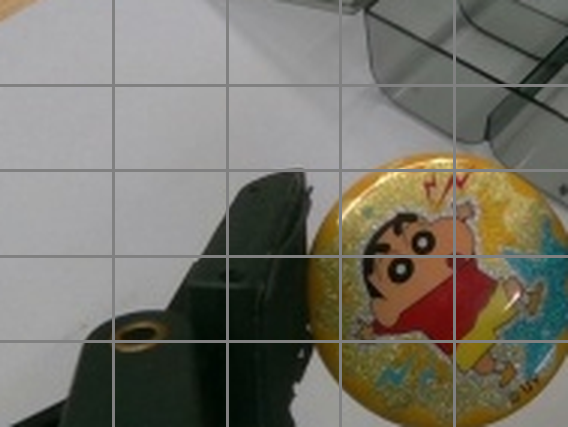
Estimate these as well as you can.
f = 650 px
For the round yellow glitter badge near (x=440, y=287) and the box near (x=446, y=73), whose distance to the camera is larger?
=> box
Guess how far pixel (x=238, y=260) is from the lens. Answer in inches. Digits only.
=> 3.0
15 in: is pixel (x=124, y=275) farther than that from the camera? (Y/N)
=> N.
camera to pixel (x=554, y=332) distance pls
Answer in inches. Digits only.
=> 3.4
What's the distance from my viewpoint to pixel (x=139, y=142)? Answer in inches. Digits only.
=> 11.2
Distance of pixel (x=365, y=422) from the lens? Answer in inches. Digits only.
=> 8.0
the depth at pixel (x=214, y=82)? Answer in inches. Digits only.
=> 11.7
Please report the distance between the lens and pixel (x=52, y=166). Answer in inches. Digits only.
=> 11.2
